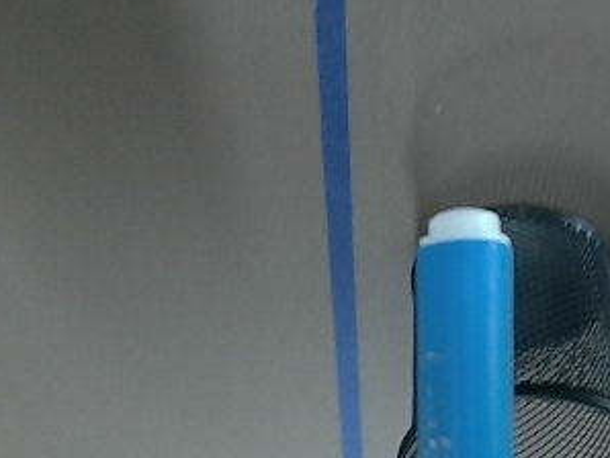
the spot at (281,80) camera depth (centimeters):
33.3
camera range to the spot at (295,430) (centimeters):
46.5
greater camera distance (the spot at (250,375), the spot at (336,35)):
spot at (250,375)
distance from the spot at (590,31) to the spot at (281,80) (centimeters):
10.5
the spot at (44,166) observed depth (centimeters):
36.9
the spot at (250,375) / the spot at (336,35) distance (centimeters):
18.2
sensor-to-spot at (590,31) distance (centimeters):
30.8
